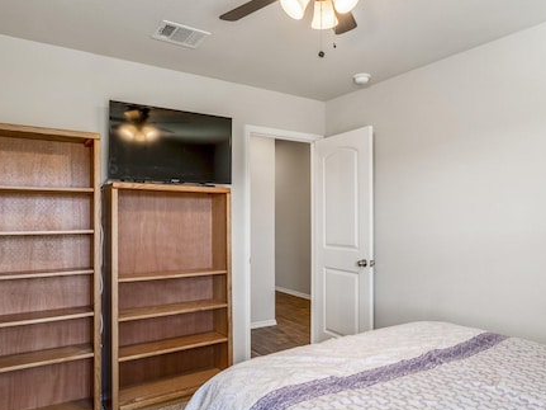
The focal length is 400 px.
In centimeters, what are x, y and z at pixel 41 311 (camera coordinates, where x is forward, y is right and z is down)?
(256, -150, 69)

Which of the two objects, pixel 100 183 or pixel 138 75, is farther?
pixel 138 75

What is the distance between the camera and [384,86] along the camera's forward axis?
3384mm

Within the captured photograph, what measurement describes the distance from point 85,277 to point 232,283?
112 centimetres

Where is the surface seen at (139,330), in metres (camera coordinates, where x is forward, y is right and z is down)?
(2.96, -1.00, 0.94)

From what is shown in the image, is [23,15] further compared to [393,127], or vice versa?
[393,127]

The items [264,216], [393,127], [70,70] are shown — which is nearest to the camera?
[70,70]

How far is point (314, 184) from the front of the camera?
12.7 feet

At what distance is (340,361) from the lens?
1669mm

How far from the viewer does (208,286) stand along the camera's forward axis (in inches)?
129

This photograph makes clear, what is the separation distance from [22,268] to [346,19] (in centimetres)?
241

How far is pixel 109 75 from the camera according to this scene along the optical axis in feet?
9.67

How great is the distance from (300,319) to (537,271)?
3.31 metres

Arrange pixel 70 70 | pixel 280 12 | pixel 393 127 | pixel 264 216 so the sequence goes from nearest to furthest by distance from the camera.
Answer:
pixel 280 12 → pixel 70 70 → pixel 393 127 → pixel 264 216

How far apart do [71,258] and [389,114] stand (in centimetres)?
267

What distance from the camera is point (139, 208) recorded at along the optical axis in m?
3.01

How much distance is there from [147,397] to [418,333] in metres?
1.83

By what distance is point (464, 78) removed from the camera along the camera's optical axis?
9.16ft

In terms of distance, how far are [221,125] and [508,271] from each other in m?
2.28

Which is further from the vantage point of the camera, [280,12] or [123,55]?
[123,55]

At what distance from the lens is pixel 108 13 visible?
2317 millimetres

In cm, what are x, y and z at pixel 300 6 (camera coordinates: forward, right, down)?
(162, 11, -78)

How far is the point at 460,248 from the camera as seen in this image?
9.09 feet
